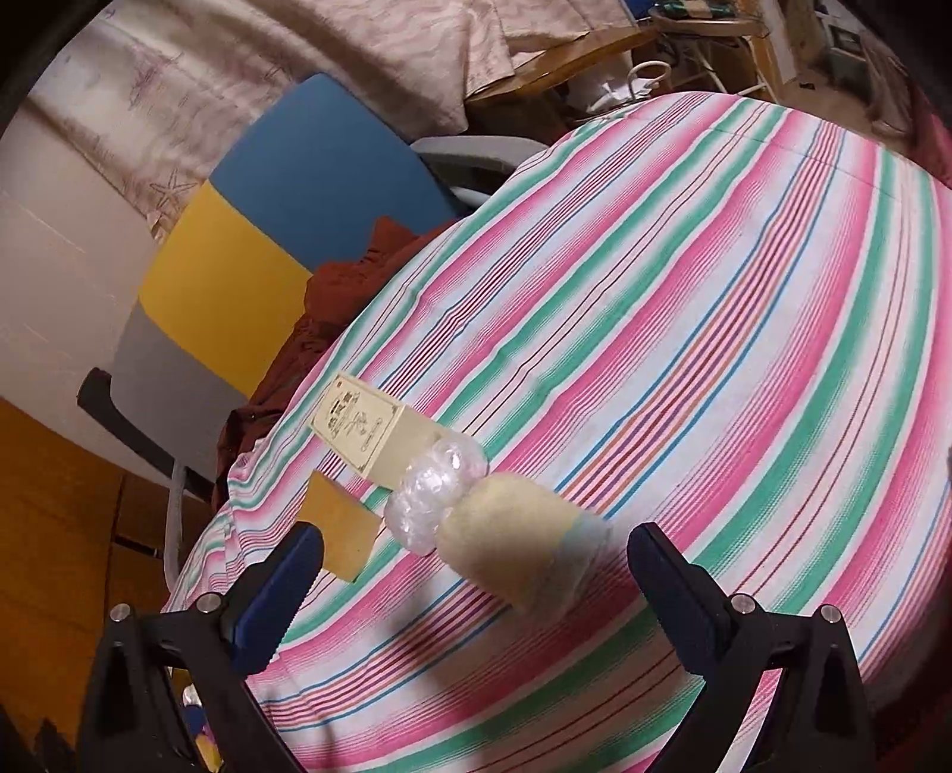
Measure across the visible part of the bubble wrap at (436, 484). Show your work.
Actual span ≈ 7.4 cm
Opposite edges: (397, 540), (470, 438)
Span in pixels = sqrt((470 - 397)^2 + (540 - 438)^2) = 125 px
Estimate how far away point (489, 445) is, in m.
0.23
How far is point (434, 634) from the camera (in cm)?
18.6
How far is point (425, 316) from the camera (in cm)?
31.3
